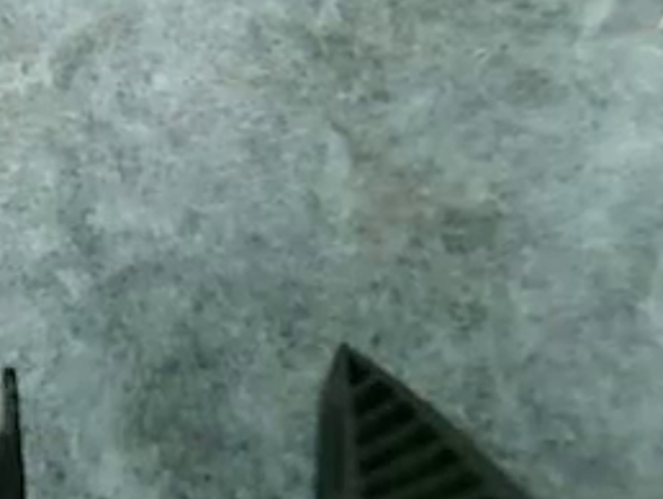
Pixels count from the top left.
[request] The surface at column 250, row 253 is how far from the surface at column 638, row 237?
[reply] around 1.7in
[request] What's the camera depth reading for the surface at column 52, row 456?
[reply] around 5.2in
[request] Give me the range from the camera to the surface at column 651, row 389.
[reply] around 5.2in
